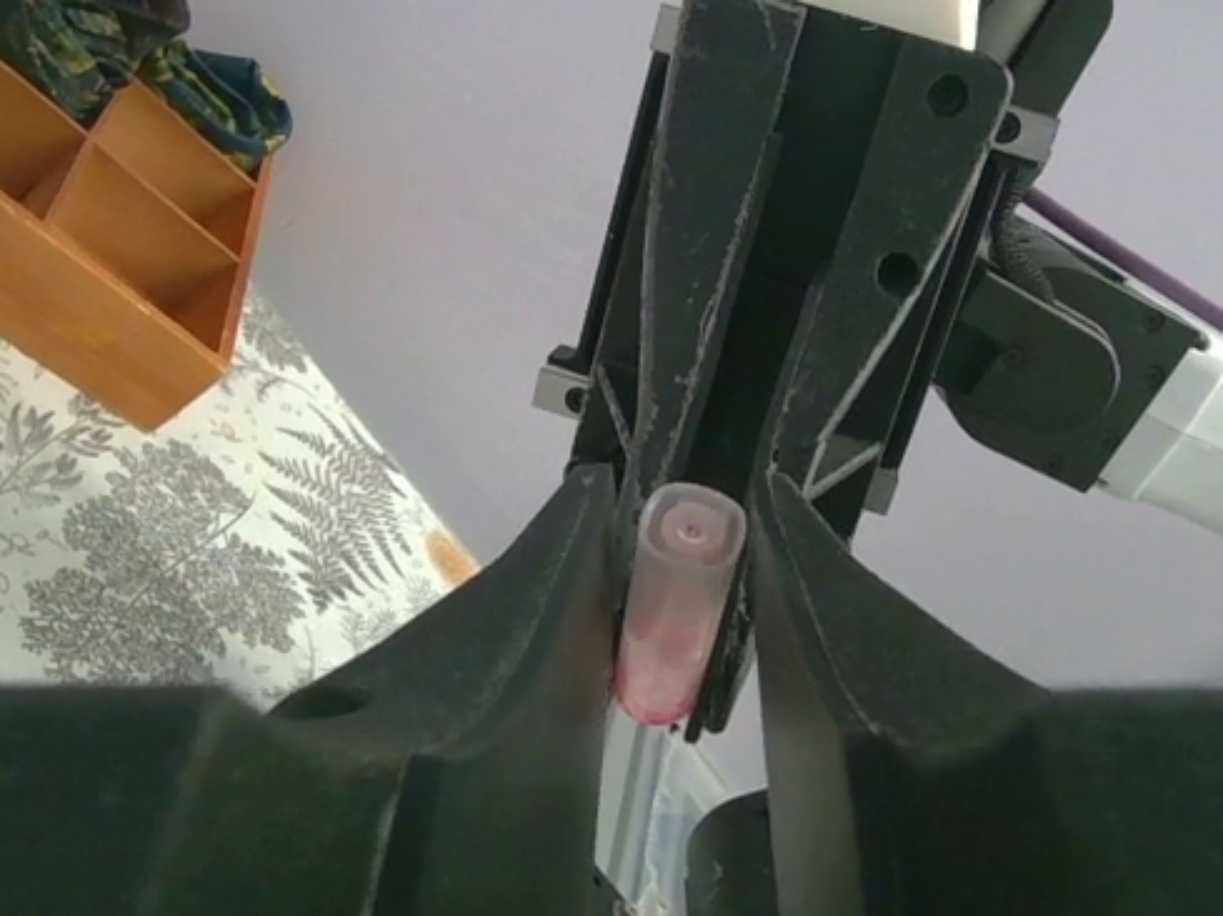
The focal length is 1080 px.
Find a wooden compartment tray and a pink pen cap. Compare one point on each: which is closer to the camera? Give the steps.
Wooden compartment tray: at (103, 294), depth ≈ 41.8 cm
Pink pen cap: at (694, 521), depth ≈ 13.7 cm
Depths: 13.7 < 41.8
Closer: pink pen cap
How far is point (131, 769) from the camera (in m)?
0.033
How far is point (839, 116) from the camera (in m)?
0.199
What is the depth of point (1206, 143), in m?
0.662
